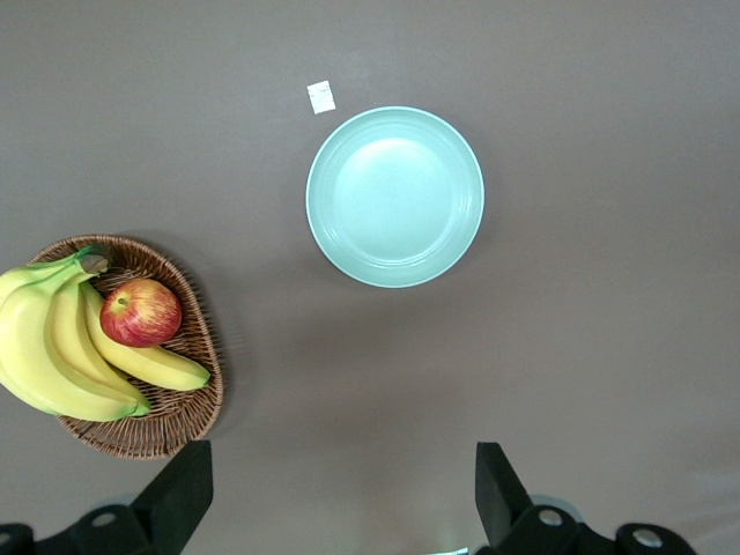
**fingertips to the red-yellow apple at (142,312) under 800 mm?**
yes

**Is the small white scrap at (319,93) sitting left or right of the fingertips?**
Easy: left.

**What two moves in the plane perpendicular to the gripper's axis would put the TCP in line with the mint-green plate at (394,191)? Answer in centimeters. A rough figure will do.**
The in-plane displacement from the gripper axis to the mint-green plate at (394,191) amounts to 3 cm to the right and 14 cm up.

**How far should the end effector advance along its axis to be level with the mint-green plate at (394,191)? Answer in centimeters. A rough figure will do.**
The mint-green plate at (394,191) is 36 cm ahead.

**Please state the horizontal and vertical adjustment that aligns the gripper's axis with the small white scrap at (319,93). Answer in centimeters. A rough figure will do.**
You'd move 5 cm to the left and 24 cm up.

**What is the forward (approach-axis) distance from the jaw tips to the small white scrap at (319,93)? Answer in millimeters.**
Roughly 343 mm.

